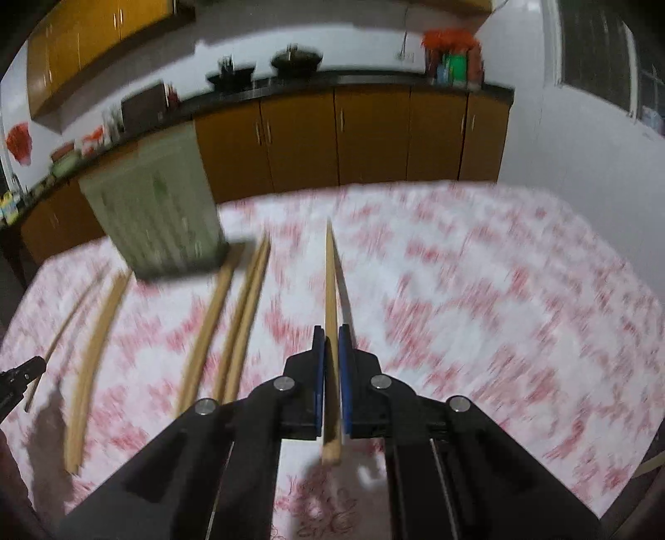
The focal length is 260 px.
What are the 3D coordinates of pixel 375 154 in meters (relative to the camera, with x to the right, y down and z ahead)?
(0.250, -0.656, 1.324)

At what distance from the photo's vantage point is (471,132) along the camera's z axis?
4.076 feet

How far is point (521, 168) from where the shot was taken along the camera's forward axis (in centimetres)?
121.1

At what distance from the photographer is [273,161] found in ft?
4.197

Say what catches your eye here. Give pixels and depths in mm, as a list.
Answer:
- holder [158, 208]: 196 mm

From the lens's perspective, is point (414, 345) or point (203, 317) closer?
point (414, 345)

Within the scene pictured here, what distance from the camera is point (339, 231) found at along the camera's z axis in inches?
11.68

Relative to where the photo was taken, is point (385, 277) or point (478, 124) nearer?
point (385, 277)

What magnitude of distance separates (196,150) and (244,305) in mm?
156

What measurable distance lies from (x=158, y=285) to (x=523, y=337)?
376 mm

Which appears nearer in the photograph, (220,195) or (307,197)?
(307,197)

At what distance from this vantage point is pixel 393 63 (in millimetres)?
1356

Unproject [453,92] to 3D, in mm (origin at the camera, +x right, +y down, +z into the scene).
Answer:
(701, -1020, 1068)

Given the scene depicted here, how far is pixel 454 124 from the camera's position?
120.8cm

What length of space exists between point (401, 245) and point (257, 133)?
1.210 metres

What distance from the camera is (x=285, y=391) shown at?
0.071 meters

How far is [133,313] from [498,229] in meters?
0.461

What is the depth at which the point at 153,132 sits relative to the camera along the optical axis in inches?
39.50
